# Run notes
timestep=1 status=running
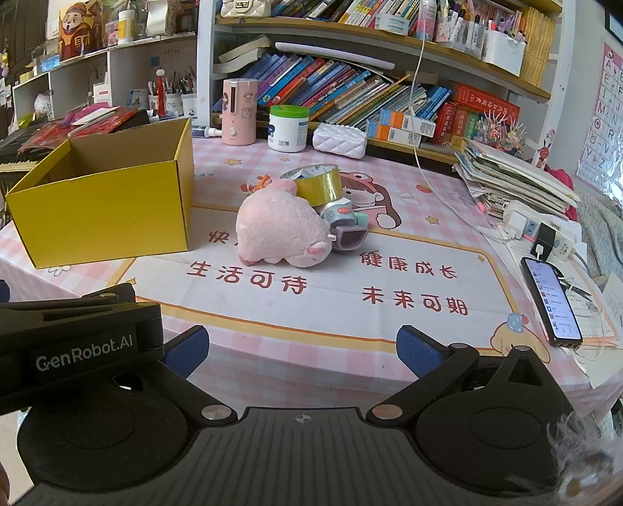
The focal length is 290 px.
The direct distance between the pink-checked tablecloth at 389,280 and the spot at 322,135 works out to 17 inches.
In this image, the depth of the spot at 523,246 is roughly 17 inches.
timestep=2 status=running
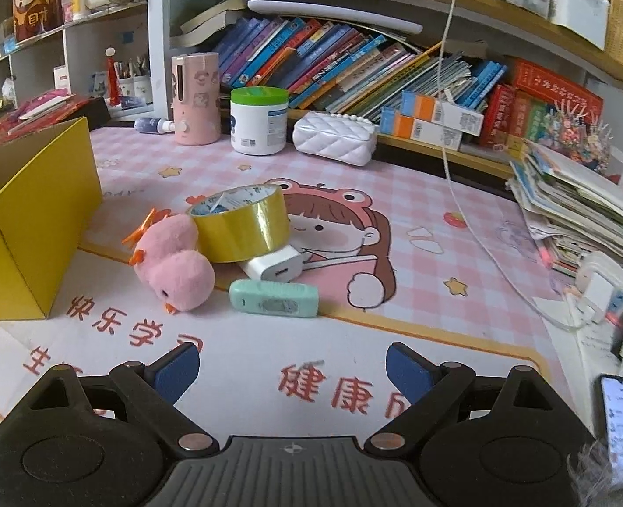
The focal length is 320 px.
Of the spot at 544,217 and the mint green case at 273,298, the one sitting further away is the spot at 544,217.
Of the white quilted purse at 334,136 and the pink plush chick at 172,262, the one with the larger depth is the white quilted purse.
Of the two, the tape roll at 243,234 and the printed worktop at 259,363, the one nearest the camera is the printed worktop.
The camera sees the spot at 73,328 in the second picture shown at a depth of 8 inches.
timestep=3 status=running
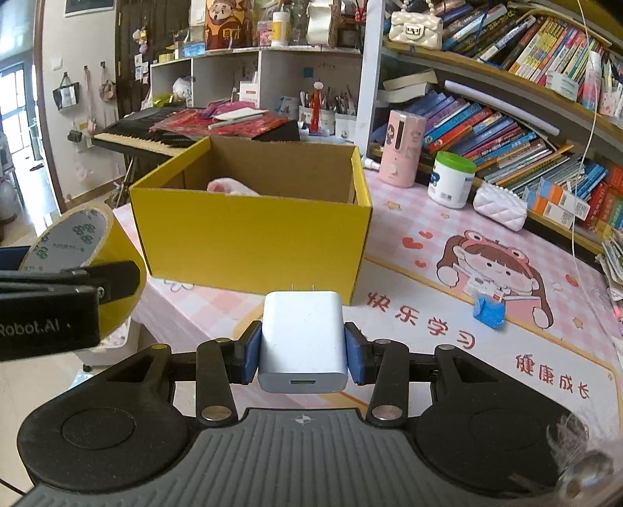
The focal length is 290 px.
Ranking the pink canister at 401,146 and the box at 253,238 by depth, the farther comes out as the pink canister.
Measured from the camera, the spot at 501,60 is 18 inches away.
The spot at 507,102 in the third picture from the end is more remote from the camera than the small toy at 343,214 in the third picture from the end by 10 inches.
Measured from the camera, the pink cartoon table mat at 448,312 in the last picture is 12 inches away.
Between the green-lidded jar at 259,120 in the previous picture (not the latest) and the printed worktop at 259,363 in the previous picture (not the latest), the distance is 15 inches.
